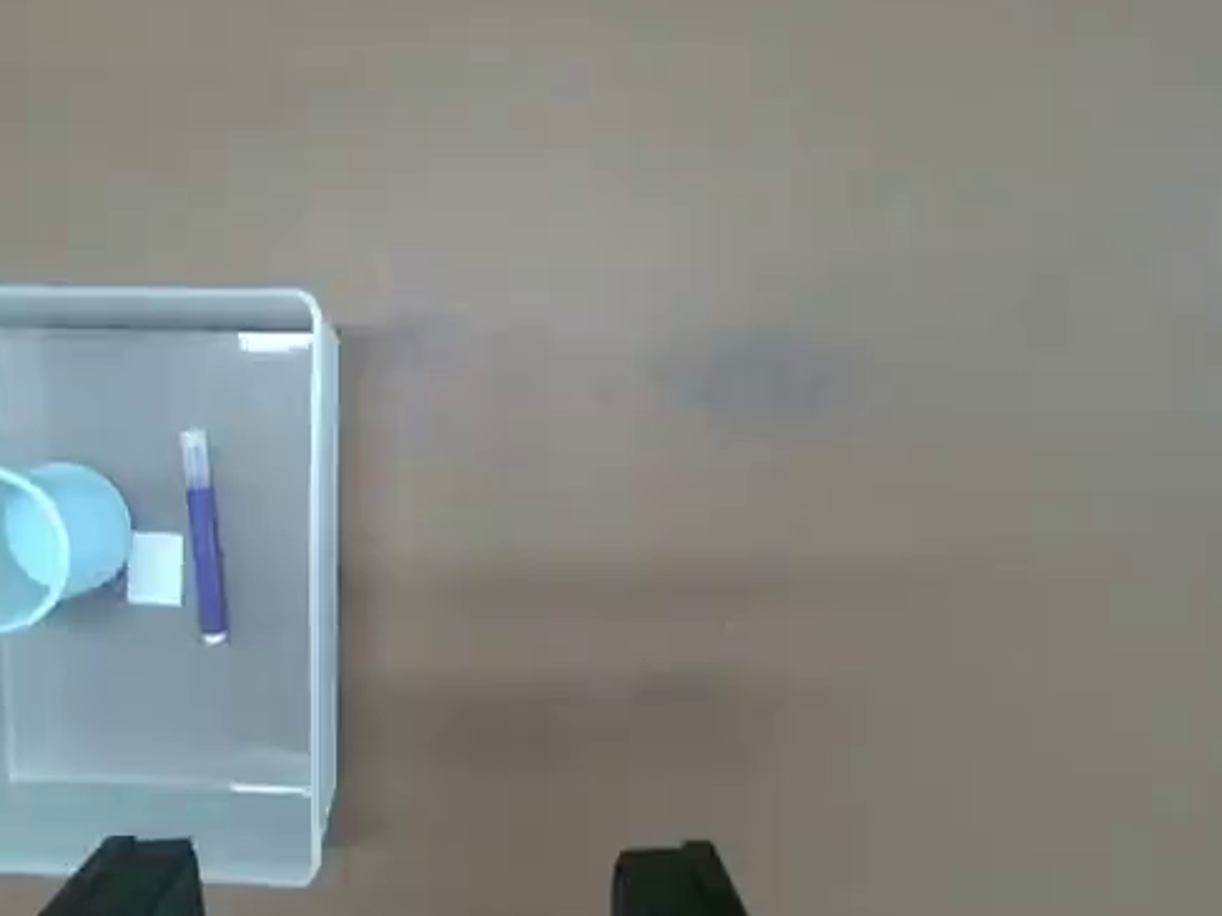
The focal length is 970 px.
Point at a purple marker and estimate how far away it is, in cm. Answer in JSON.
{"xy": [194, 442], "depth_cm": 60.0}
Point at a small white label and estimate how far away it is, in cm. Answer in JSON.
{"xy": [154, 550], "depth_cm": 61.1}
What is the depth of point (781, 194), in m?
0.57
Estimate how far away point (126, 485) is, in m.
0.61
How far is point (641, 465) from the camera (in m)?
0.60
